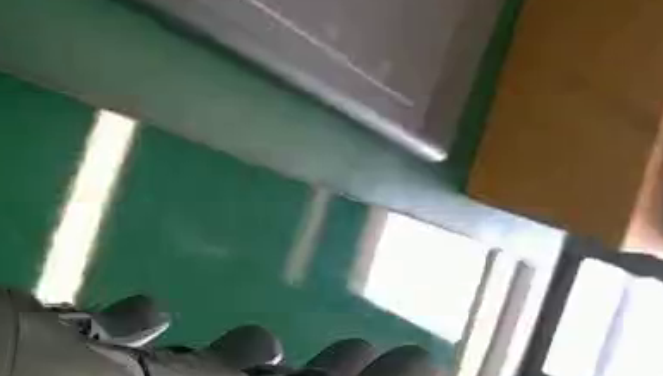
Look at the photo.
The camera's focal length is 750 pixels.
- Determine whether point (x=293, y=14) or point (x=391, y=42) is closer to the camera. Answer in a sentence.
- Point (x=293, y=14) is the nearer one.
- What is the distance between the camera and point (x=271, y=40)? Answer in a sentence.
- It's roughly 30.5 cm from the lens.
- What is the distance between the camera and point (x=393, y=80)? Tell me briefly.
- Maybe 38.6 cm.
